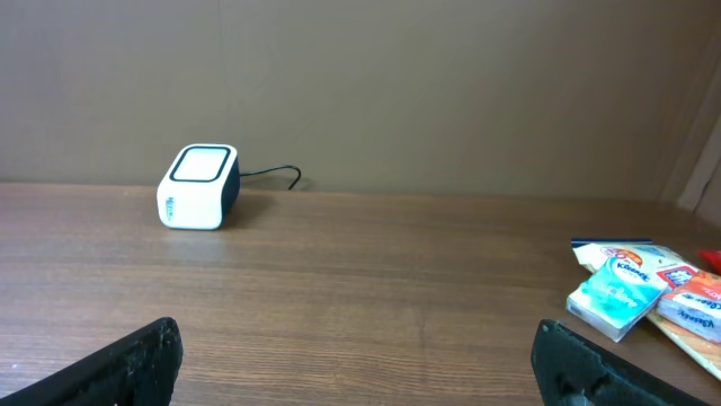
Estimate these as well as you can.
The range from the camera to the teal tissue pack at pixel column 615, row 296 is 35 cm.
Along the camera's viewing axis, the surface at column 447, row 275 is 43 cm out.
Relative to the camera, the surface at column 35, row 176 sits at a depth of 65 cm.
Along the camera's viewing axis, the surface at column 336, row 73 is 57 cm out.
The depth of the surface at column 642, row 312 is 34 cm.
From the camera's viewpoint, the closer of the surface at column 288, row 87 and the surface at column 267, row 264 is the surface at column 267, row 264.
The depth of the surface at column 234, row 54 is 56 cm.
